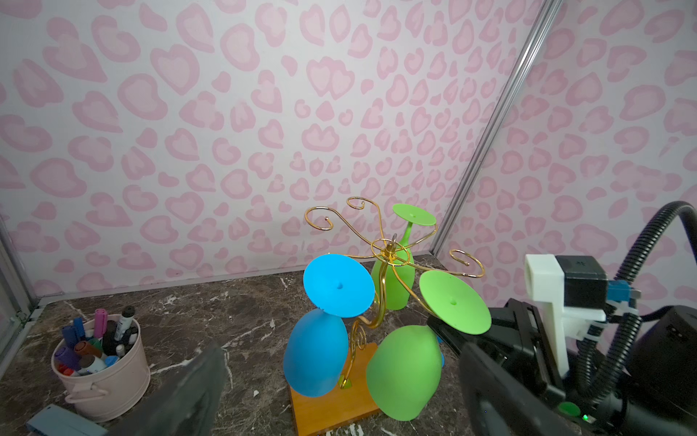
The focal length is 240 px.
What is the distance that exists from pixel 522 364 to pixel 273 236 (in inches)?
23.53

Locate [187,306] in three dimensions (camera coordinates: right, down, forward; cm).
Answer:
(-34.9, 19.1, 56.4)

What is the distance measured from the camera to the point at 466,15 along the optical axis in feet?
2.054

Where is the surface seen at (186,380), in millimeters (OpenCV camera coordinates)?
(-46, 46, 74)

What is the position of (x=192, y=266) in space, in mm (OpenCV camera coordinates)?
(-380, 117, 636)

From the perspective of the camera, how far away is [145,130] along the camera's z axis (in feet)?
1.518

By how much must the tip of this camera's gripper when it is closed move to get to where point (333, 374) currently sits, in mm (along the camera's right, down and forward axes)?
(-6, 126, 201)

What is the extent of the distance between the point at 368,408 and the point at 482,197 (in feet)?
2.463

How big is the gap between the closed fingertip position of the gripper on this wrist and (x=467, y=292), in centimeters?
21.9

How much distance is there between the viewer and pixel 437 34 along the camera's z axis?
0.620 m

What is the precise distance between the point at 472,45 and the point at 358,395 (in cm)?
85.9

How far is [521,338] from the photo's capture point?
0.224m

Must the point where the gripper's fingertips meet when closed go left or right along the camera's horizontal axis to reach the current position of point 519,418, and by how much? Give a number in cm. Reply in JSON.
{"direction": "right", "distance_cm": 4.8}

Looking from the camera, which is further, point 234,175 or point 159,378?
point 234,175

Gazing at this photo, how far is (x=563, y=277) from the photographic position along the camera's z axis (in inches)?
7.48

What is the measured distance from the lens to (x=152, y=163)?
49.3 cm

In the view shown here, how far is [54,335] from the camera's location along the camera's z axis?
452 mm

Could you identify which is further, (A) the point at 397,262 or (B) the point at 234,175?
(B) the point at 234,175

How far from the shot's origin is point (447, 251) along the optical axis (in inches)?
40.08

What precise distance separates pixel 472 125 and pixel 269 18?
2.221ft

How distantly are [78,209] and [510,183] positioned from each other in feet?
3.712

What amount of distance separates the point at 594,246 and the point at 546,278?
67.1 centimetres

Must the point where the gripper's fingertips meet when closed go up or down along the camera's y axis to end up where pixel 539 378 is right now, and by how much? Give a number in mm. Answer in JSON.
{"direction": "down", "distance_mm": 74}

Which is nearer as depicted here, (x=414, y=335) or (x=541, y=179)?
(x=414, y=335)

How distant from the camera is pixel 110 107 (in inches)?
16.81

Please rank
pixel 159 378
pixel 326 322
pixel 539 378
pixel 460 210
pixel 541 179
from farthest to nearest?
pixel 460 210, pixel 541 179, pixel 159 378, pixel 326 322, pixel 539 378

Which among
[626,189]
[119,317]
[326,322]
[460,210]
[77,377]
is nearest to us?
[326,322]
